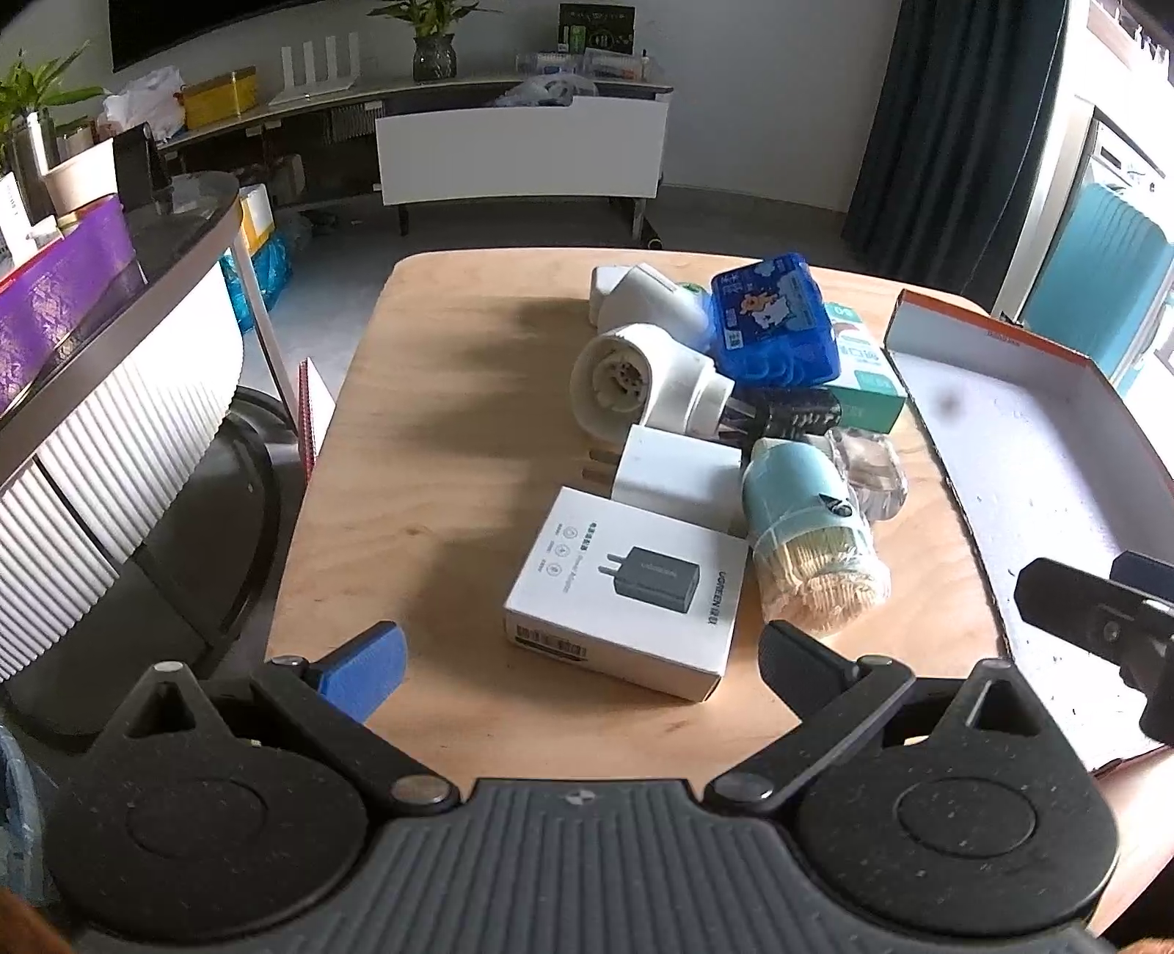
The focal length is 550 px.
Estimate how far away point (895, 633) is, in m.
0.198
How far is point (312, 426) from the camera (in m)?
0.586
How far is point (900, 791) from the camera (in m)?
0.054
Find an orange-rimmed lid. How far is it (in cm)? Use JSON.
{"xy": [1028, 441], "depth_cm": 29.0}
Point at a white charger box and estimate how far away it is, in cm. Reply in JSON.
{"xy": [624, 588], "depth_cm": 18.0}
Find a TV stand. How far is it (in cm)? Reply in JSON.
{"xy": [514, 147], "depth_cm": 91.8}
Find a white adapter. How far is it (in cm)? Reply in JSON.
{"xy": [679, 478], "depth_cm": 21.4}
